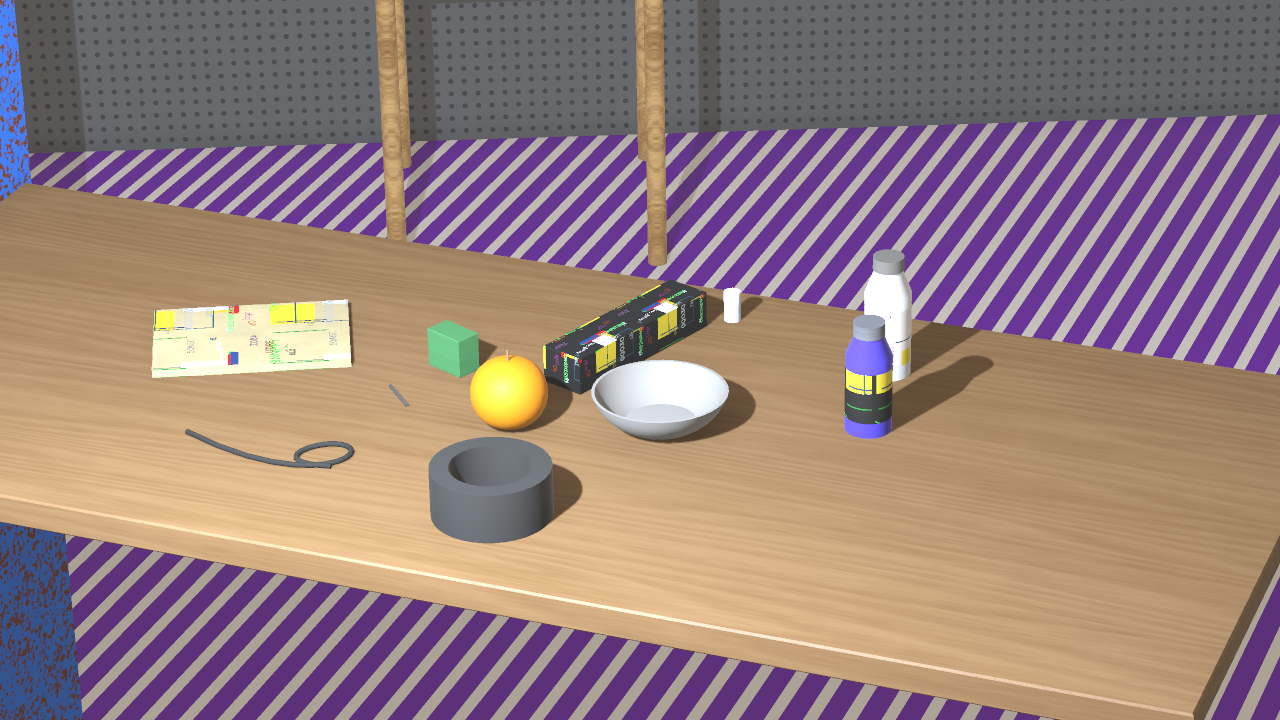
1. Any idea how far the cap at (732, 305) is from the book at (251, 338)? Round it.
0.5 metres
